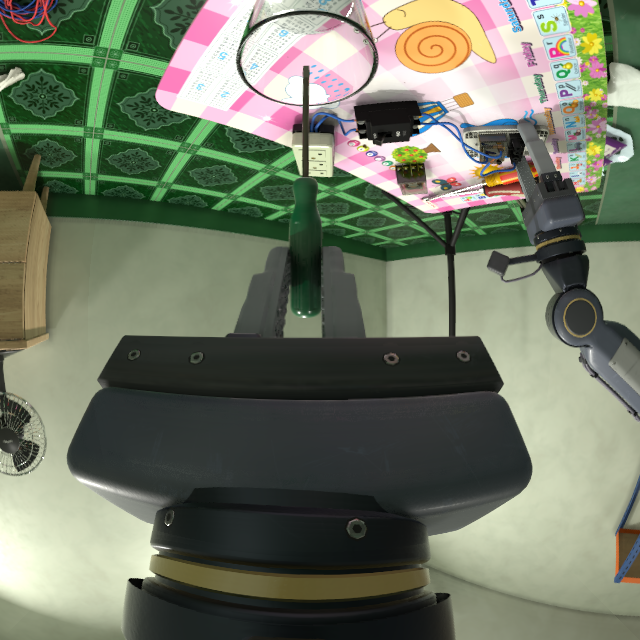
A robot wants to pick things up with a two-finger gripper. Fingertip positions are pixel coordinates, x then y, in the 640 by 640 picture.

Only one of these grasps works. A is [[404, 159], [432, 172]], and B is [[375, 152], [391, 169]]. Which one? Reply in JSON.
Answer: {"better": "A", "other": "finger_hits_object"}

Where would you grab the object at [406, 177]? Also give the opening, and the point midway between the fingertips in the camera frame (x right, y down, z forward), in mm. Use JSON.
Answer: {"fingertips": [[386, 172], [434, 165]], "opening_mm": 76, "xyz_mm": [139, -233, 399]}

